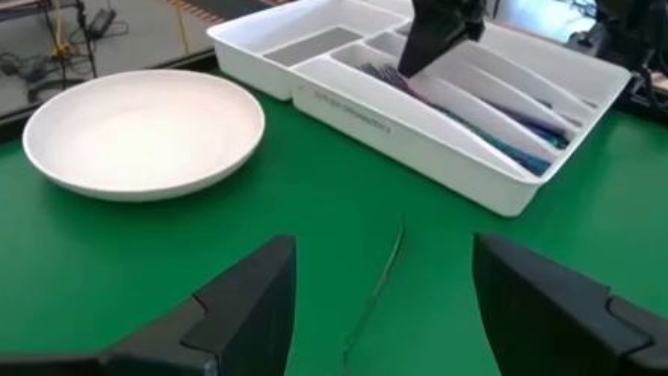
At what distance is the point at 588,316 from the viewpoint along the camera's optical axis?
0.223 ft

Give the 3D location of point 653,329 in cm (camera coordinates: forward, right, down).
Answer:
(6.4, 4.2, 1.9)

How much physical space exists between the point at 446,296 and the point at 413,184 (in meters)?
0.119

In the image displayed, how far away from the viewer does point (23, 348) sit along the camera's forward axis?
0.896ft

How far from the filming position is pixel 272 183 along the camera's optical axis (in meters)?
0.406

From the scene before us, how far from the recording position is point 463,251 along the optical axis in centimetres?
36.2

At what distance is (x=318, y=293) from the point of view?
0.320 meters

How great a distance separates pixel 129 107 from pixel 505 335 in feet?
1.457

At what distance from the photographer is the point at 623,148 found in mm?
496

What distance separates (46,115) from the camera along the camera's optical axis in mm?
407

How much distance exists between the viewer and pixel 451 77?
54.0 cm

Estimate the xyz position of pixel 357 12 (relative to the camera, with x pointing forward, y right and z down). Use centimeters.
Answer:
(67.3, 3.3, -24.4)

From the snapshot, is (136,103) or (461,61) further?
(461,61)

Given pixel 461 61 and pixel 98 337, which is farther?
pixel 461 61

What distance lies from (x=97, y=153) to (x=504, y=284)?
39.4cm

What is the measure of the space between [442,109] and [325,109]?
0.122 metres

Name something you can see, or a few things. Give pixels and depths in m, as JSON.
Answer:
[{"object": "loose fork", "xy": [374, 293], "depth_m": 0.324}]

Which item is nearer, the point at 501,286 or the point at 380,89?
the point at 501,286
